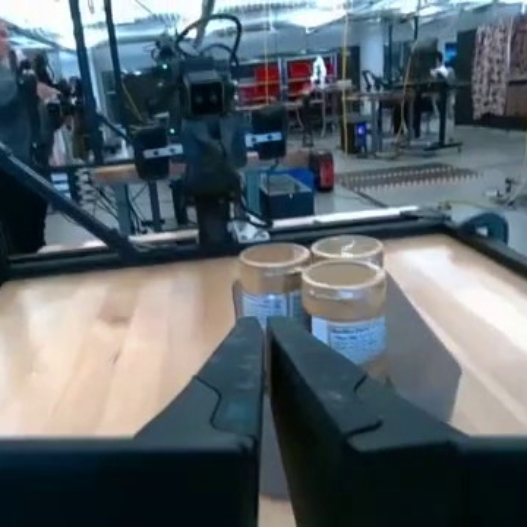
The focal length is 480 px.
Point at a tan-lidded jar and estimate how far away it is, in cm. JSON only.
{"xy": [344, 287], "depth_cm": 32.4}
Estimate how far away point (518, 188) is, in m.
3.608
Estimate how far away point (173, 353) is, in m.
0.476
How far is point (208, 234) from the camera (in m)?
0.749
